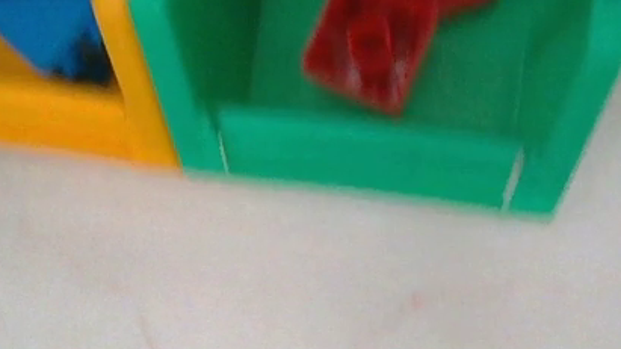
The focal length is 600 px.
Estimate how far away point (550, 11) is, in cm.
17.9
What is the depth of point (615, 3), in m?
0.134
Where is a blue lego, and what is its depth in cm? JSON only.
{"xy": [44, 18], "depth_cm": 19.8}
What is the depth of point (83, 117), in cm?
18.9
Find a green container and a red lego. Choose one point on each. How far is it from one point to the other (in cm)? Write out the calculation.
Green container: at (508, 98), depth ≈ 21.0 cm
Red lego: at (367, 49), depth ≈ 17.6 cm
Difference across the image ≈ 5.1 cm
Depth difference = 21.0 - 17.6 = 3.4 cm
Total distance = √(difference across the image² + depth difference²) = √(5.1² + 3.4²) = 6.1 cm
